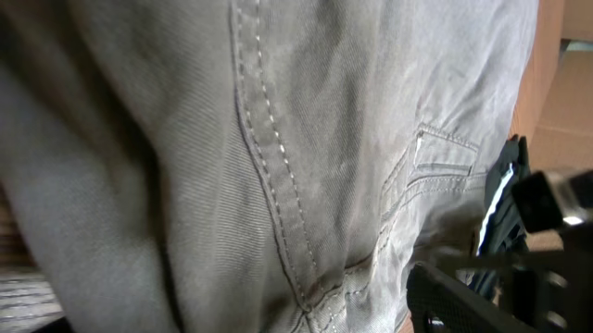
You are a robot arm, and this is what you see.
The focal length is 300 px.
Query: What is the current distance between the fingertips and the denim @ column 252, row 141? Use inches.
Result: 1.8 inches
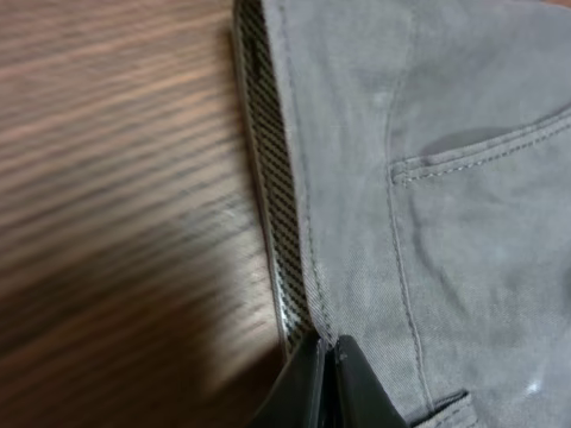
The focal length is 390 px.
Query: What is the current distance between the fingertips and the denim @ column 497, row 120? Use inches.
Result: 3.8 inches
